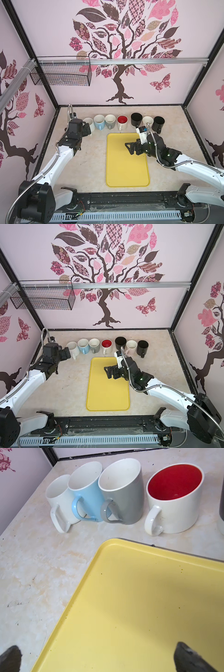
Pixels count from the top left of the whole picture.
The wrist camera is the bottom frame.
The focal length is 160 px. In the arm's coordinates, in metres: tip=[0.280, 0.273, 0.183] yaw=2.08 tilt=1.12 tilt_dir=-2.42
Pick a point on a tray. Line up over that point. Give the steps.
Tray: at (169, 599)
Where the gripper would land: (142, 667)
Offset right in the image ≈ 0.058 m
Offset up in the image ≈ 0.084 m
Image right, in the arm's axes = (cos(yaw), sin(yaw)) = (cos(2.08), sin(2.08)) = (-0.487, 0.873)
Image up, in the arm's axes = (-sin(yaw), cos(yaw)) = (-0.873, -0.487)
Move = offset right × image right + offset up × image up = 0.058 × (-0.487, 0.873) + 0.084 × (-0.873, -0.487) = (-0.102, 0.010) m
Goal = tip + move = (0.280, 0.273) + (-0.102, 0.010) = (0.178, 0.283) m
Distance to move = √((-0.102)² + 0.010²) = 0.102 m
Lined up before the move (within 0.02 m)? 0.102 ≥ 0.02, so no
